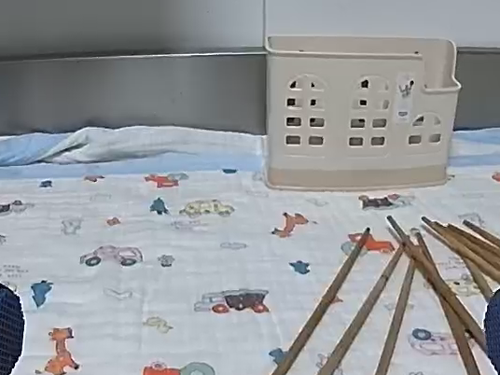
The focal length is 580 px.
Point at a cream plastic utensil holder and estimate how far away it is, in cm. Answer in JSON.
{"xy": [360, 125], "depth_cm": 55.4}
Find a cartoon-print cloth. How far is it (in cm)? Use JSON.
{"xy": [136, 298], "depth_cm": 41.3}
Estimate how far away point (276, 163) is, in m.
0.575
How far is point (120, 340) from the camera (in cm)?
36.9
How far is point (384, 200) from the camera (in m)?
0.556
